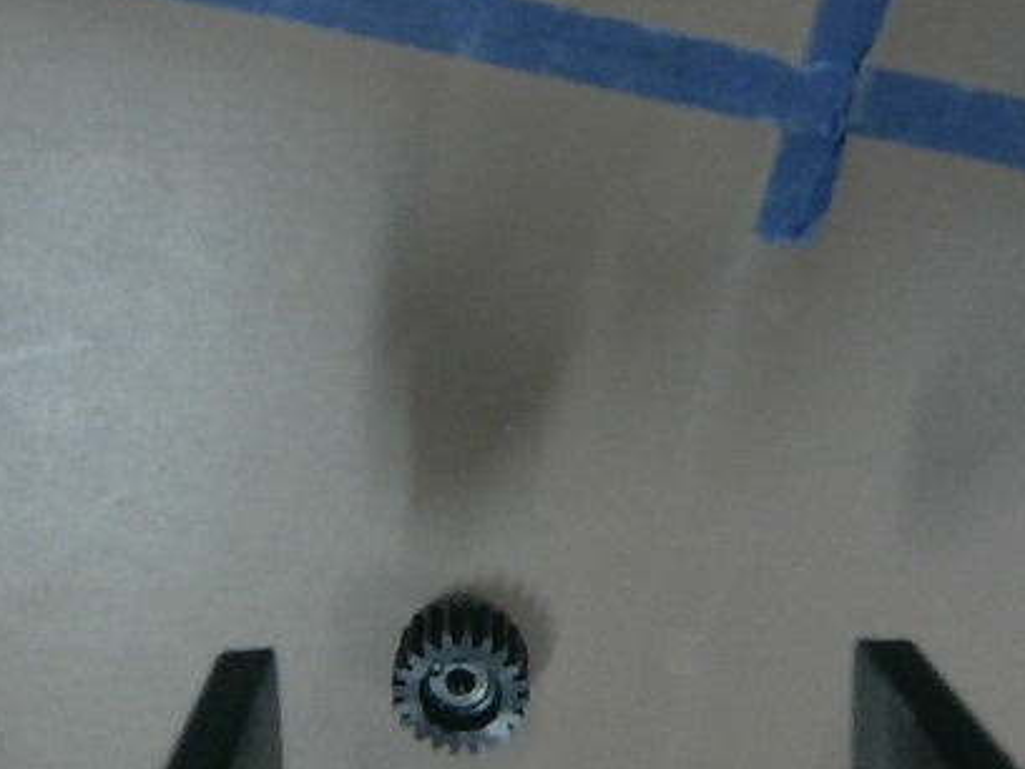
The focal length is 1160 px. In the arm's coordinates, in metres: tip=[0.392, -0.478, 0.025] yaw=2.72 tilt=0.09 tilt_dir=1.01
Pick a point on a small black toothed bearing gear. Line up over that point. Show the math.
Small black toothed bearing gear: pixel (460, 669)
Going straight down, the gripper lands at: (552, 598)
Offset right in the image ≈ -0.014 m
Offset up in the image ≈ -0.010 m
Image right, in the arm's axes = (cos(yaw), sin(yaw)) = (cos(2.72), sin(2.72)) = (-0.912, 0.409)
Image up, in the arm's axes = (-sin(yaw), cos(yaw)) = (-0.409, -0.912)
Move = offset right × image right + offset up × image up = -0.014 × (-0.912, 0.409) + (-0.010) × (-0.409, -0.912) = (0.017, 0.003) m
Target = tip + move = (0.392, -0.478) + (0.017, 0.003) = (0.409, -0.475) m
Distance to move = √(0.017² + 0.003²) = 0.017 m
Lined up to begin with (within 0.02 m)? 0.017 < 0.02, so yes
